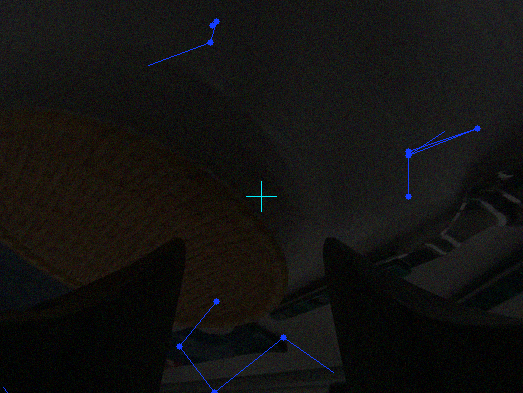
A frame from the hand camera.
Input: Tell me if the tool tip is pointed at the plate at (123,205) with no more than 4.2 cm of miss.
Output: Nope.
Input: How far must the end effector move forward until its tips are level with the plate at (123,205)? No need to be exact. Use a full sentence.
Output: Depth-wise, along the approach, the plate at (123,205) lies in front of the fingers by 2 cm.
